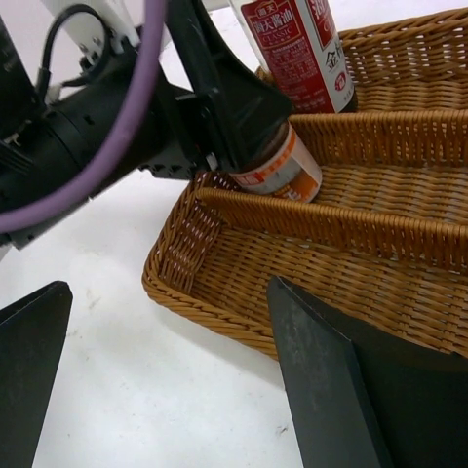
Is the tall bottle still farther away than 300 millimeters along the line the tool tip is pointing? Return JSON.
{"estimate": false}
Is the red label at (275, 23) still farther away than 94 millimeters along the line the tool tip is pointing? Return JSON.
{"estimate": true}
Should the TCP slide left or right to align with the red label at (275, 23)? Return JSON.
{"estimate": "right"}
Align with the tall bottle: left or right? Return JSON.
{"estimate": "right"}
